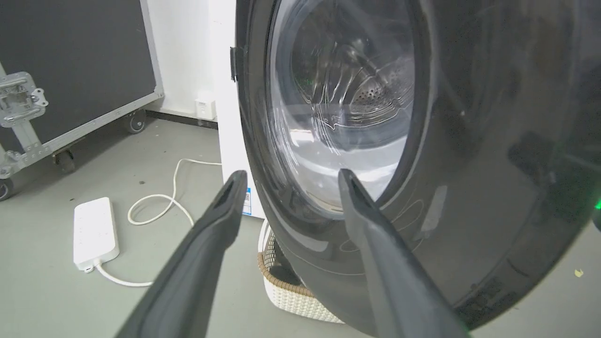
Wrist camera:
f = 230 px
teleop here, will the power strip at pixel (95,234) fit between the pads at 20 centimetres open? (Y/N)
Y

